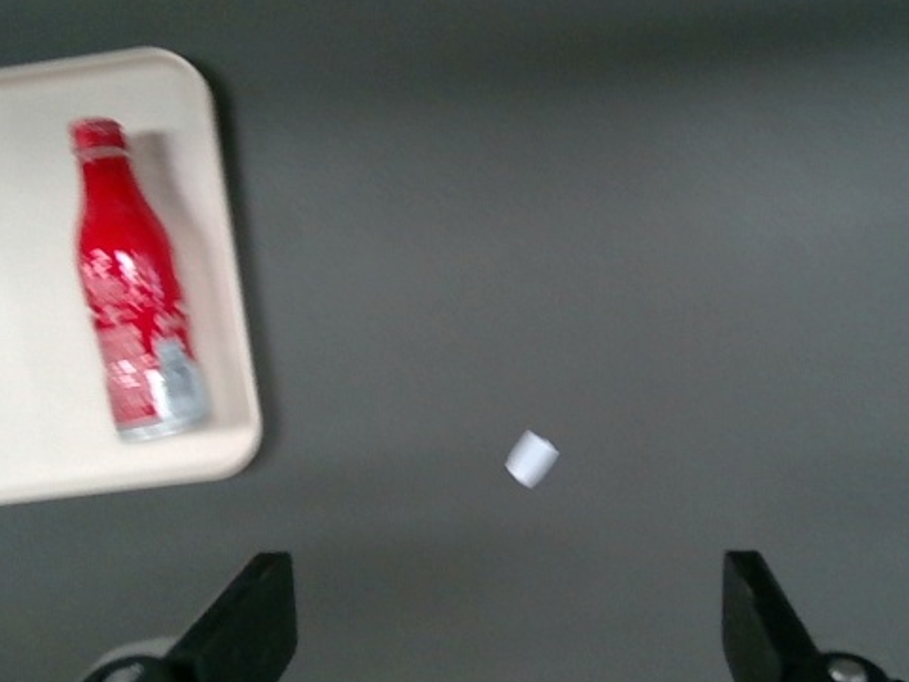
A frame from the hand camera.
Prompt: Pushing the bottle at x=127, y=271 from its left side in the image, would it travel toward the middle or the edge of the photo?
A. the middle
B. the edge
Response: A. the middle

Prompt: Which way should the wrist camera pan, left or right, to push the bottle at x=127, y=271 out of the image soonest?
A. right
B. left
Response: A. right

